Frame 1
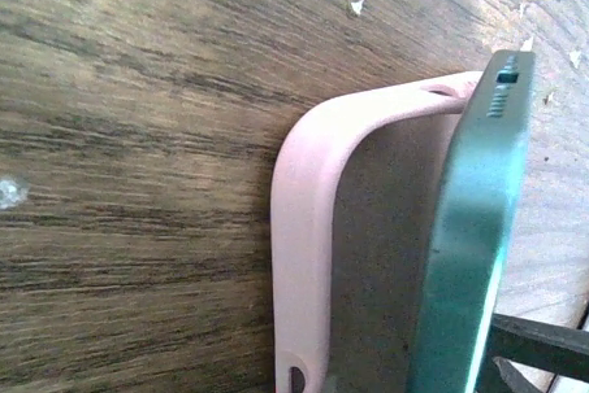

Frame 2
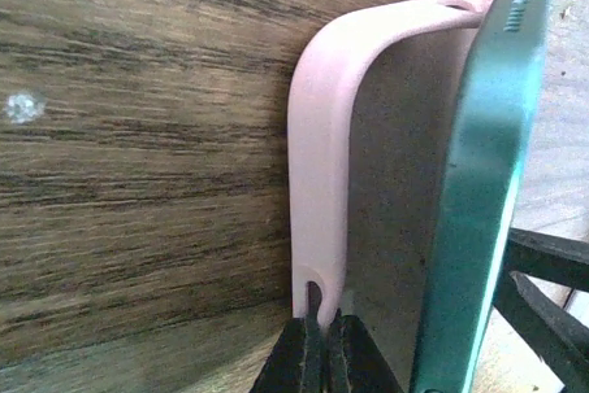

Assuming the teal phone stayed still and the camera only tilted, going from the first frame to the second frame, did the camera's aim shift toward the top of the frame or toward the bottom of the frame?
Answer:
toward the bottom of the frame
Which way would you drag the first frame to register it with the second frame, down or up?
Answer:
up
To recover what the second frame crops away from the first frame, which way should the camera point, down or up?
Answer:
up
